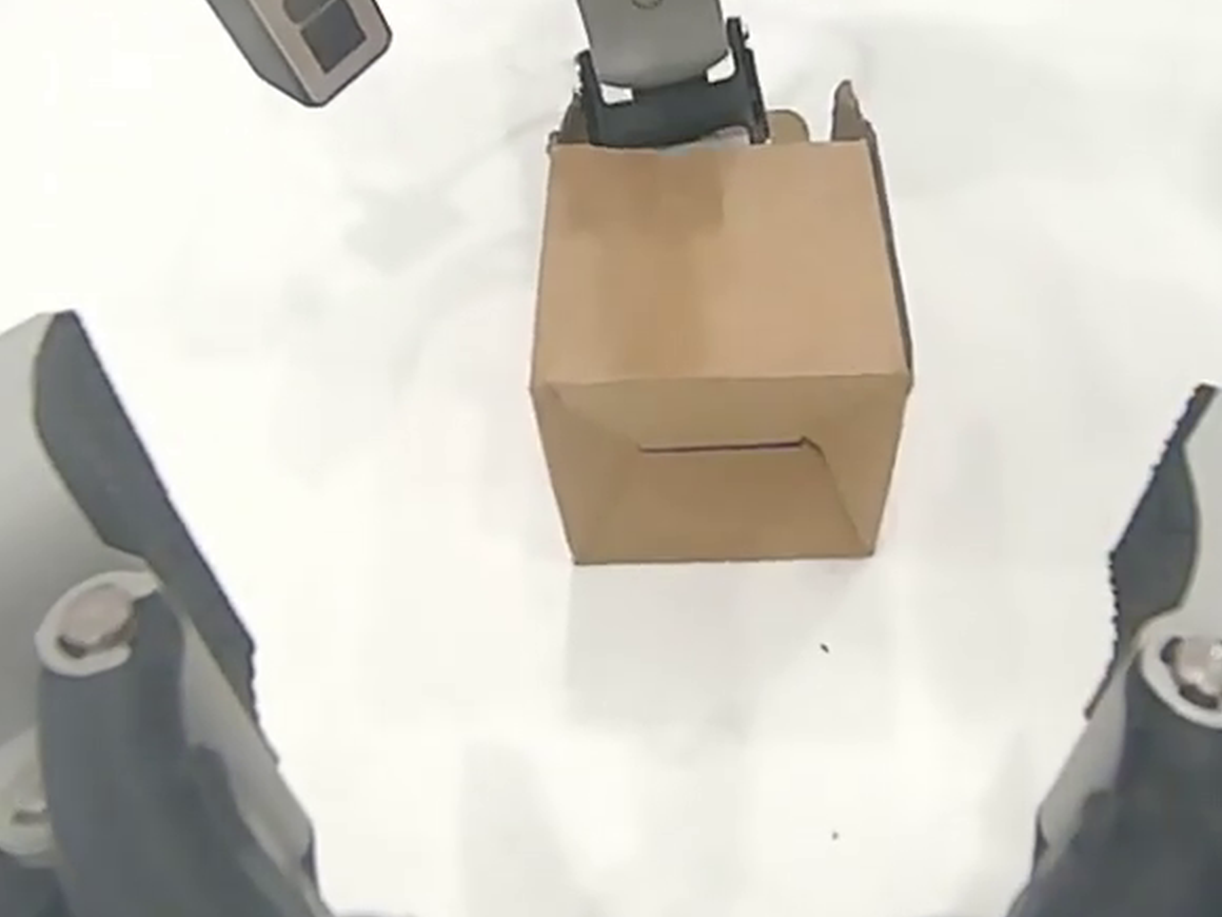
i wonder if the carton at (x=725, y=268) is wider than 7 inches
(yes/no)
no
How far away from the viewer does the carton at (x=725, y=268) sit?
9.0 inches
